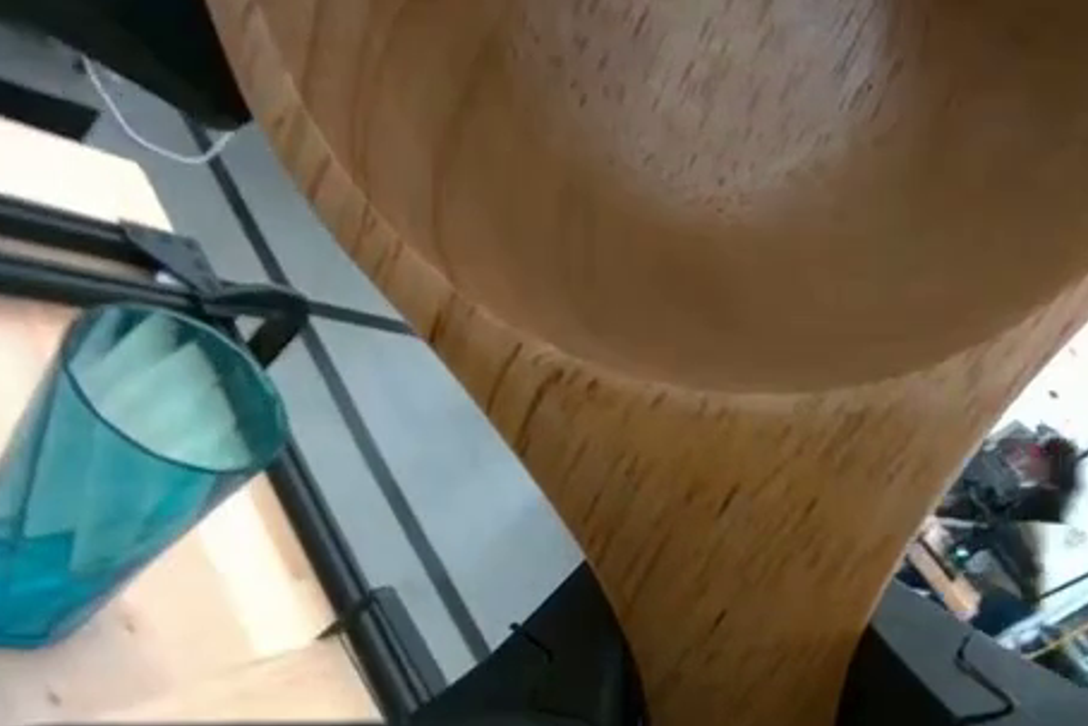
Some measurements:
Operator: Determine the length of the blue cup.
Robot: My estimate is 16.8 centimeters.
